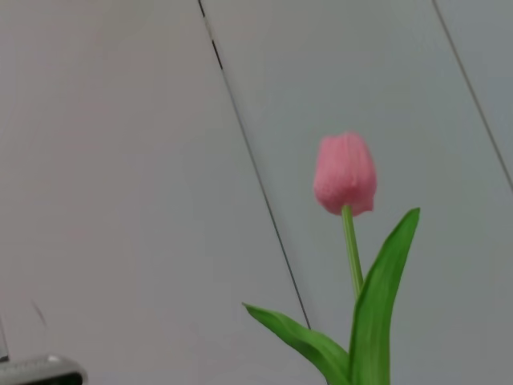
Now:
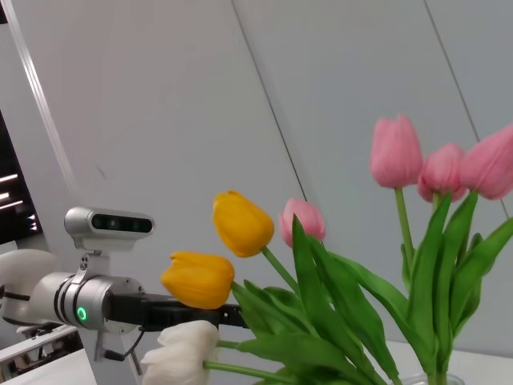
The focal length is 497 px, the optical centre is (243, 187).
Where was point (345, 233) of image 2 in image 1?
out of view
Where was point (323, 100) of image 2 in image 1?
[342, 228]
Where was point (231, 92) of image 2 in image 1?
[224, 206]
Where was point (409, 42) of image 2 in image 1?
[465, 170]
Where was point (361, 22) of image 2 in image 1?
[395, 136]
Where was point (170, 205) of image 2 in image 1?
[132, 362]
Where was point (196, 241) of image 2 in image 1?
out of view
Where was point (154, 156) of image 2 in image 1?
[115, 294]
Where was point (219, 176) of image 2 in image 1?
[202, 318]
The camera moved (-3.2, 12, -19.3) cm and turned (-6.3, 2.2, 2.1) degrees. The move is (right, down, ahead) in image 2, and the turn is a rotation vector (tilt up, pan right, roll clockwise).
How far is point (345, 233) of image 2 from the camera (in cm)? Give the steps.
Same point in image 1: out of view, so can't triangulate
Depth by eye ≈ 85.6 cm
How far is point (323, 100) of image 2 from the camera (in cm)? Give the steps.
Same point in image 1: (342, 228)
Lens distortion: small
Without the rotation = (342, 228) rotated by (6.3, -2.2, -2.1) degrees = (322, 170)
Parallax in y = 170 − 100 = 70 px
Pixels from centre = 170 − 187 = -17 px
Depth = (focal length × move down − pixels from centre × move ahead) ÷ parallax = (497 × 12 − (-17) × (-19.3)) ÷ 70 = (5964 − 328.1) ÷ 70 = 5635.9 ÷ 70 = 80.5 cm
